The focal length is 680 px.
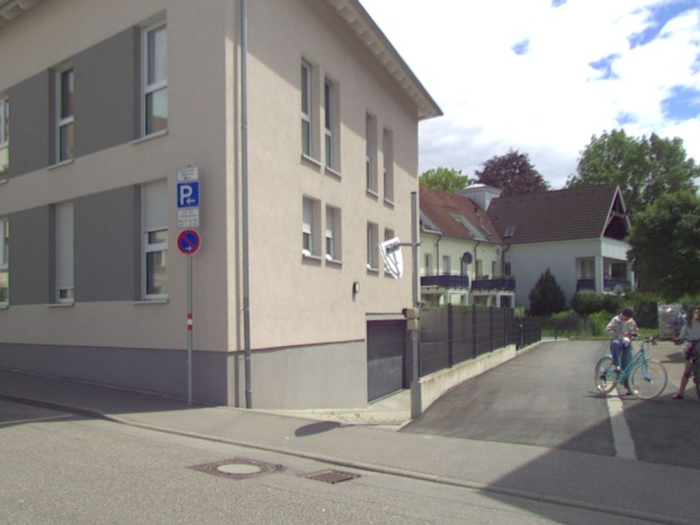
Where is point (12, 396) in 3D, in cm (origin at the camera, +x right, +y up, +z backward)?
(-597, -229, -1151)

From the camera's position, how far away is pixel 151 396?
1154 centimetres

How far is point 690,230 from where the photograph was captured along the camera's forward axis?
44.5 metres

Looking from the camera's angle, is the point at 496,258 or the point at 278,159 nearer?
the point at 278,159

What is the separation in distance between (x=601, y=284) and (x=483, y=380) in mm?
42473

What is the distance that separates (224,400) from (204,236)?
261 cm

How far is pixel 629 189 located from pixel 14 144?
215ft

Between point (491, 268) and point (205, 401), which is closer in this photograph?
point (205, 401)

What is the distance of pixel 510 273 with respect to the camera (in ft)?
185

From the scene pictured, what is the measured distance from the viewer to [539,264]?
181ft

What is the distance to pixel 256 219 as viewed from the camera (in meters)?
11.8

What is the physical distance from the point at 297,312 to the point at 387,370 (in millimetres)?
7794

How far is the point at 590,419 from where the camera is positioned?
8620mm

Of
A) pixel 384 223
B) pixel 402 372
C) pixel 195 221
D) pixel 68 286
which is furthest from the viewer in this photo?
pixel 402 372

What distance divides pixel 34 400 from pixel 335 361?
21.7 ft

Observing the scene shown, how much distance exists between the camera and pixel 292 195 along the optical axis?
528 inches

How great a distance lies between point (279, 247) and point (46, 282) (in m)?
5.48

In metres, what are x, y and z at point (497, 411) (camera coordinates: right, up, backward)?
(1.95, -1.94, -9.24)

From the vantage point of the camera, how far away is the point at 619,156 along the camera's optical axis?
71.3 meters

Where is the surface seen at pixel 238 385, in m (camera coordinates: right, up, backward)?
(-1.83, -1.94, -10.92)

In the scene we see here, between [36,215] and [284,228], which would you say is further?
[36,215]

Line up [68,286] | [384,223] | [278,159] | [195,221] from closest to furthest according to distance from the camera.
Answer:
1. [195,221]
2. [278,159]
3. [68,286]
4. [384,223]

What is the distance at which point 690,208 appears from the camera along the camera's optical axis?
45.6m
